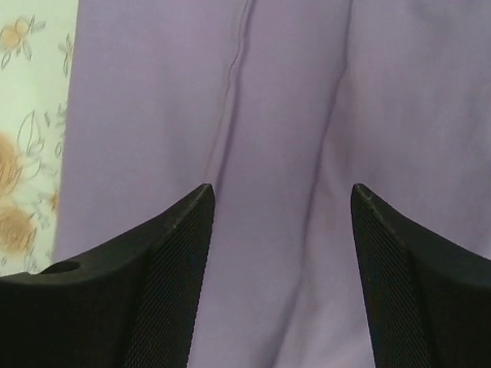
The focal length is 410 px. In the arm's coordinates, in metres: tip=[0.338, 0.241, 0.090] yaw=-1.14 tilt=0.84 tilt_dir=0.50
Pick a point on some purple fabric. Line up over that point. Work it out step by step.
Purple fabric: at (286, 47)
Where the gripper would land: (293, 171)
Error right in the picture ≈ -0.004 m
Error up in the picture ≈ 0.067 m
Picture right, in the arm's axes = (cos(yaw), sin(yaw)) = (cos(-1.14), sin(-1.14)) = (0.418, -0.909)
Picture up, in the arm's axes = (-sin(yaw), cos(yaw)) = (0.909, 0.418)
Move = error right × picture right + error up × picture up = -0.004 × (0.418, -0.909) + 0.067 × (0.909, 0.418) = (0.059, 0.032) m
Target = tip + move = (0.338, 0.241) + (0.059, 0.032) = (0.397, 0.273) m
Length of the move = √(0.059² + 0.032²) = 0.067 m
Lined up before moving (within 0.02 m)? 0.067 ≥ 0.02, so no
